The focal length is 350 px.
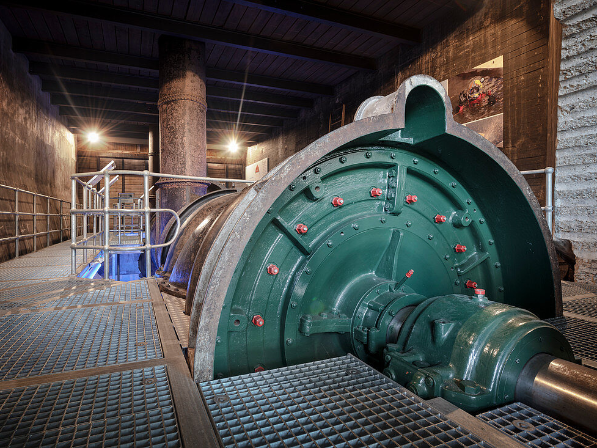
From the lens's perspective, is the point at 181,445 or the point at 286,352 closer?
the point at 181,445

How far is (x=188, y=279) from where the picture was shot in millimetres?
3076

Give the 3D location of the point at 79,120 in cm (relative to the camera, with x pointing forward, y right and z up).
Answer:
(1263, -804, 381)

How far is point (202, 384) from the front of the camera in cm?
128

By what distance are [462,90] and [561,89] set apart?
202 centimetres

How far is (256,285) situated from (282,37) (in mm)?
6805

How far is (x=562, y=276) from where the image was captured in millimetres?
3957

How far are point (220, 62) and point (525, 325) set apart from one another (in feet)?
27.8

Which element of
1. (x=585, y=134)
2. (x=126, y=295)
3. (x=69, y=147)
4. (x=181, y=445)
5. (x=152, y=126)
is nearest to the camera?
(x=181, y=445)

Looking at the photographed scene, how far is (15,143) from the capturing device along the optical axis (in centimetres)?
693

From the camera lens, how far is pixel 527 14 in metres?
4.64

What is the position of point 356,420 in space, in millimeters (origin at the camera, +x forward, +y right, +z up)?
(1043, 174, -591)

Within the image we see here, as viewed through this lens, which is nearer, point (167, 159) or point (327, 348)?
point (327, 348)

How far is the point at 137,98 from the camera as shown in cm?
987

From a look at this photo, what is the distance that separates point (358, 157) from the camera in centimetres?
164

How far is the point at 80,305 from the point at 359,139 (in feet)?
7.70

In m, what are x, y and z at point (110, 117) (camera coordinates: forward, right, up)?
(12.30, -6.70, 3.82)

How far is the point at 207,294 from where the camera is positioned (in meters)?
1.21

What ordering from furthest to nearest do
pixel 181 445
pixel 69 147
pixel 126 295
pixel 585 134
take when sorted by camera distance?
pixel 69 147, pixel 585 134, pixel 126 295, pixel 181 445

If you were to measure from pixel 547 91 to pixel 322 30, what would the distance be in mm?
4126

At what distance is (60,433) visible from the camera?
0.99 metres

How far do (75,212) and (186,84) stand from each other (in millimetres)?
3075

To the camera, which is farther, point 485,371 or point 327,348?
point 327,348
